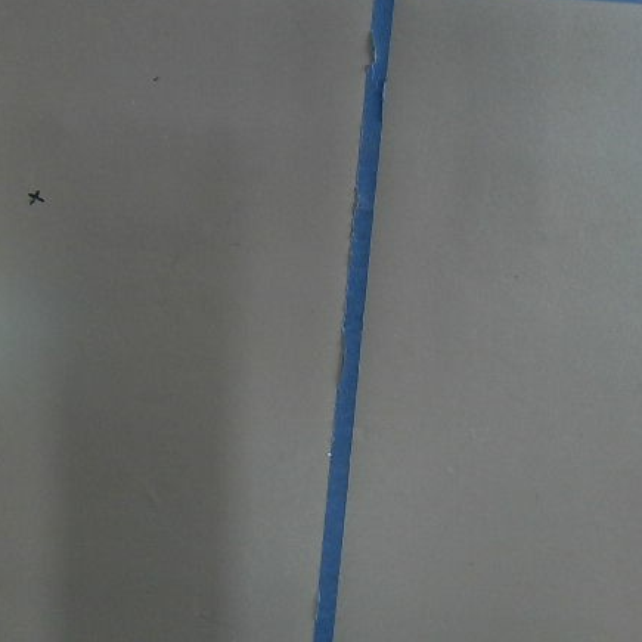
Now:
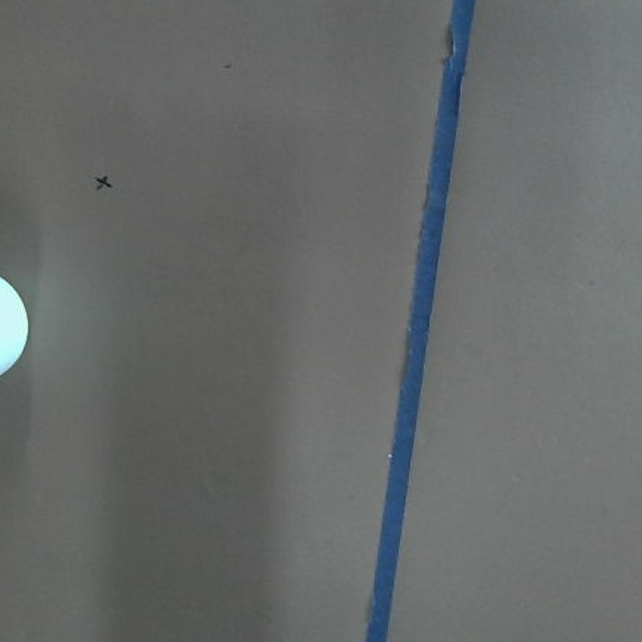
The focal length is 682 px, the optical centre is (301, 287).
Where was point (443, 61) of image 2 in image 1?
[365, 68]
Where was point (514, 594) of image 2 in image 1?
[456, 583]
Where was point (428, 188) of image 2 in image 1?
[356, 191]
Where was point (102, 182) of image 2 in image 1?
[34, 196]
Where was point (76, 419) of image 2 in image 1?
[17, 434]
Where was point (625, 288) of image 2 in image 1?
[548, 282]
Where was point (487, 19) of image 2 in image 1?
[406, 26]
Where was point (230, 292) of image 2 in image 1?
[167, 301]
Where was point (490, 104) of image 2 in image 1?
[412, 108]
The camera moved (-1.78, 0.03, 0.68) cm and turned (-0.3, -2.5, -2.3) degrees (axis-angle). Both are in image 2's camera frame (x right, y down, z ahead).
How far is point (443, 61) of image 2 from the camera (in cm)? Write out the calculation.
Match in image 1: (365, 68)
Lens distortion: small
Corrected for the turn = (365, 68) rotated by (0.3, 2.5, 2.3) degrees = (404, 66)
Shift in x = 404 - 443 = -39 px
Pixels from centre = 404 - 301 = 103 px
Depth = (focal length × move right - pixels from centre × move ahead) / shift = (682 × (-1.78) - 103 × 0.68) / (-39) = (-1213.96 - 70.04) / (-39) = -1284 / (-39) = 32.9 cm
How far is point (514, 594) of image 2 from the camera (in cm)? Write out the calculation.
Match in image 1: (456, 583)
Lens distortion: small
Corrected for the turn = (456, 583) rotated by (0.3, 2.5, 2.3) degrees = (475, 588)
Shift in x = 475 - 514 = -39 px
Pixels from centre = 475 - 301 = 174 px
Depth = (focal length × move right - pixels from centre × move ahead) / shift = (682 × (-1.78) - 174 × 0.68) / (-39) = (-1213.96 - 118.32) / (-39) = -1332.28 / (-39) = 34.2 cm
